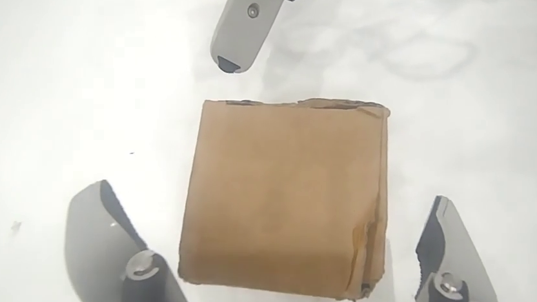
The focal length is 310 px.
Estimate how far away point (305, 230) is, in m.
0.123
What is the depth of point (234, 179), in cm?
13.1
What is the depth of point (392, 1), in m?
0.240
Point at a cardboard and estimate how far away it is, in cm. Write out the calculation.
Location: (286, 209)
Edge pixels: (189, 186), (386, 204)
Span in pixels = √((386 − 189)² + (204 − 186)²) = 198 px
True span ≈ 8.3 cm
Distance = focal length × true span ÷ span in pixels = 310 × 8.3 ÷ 198 = 13.0 cm
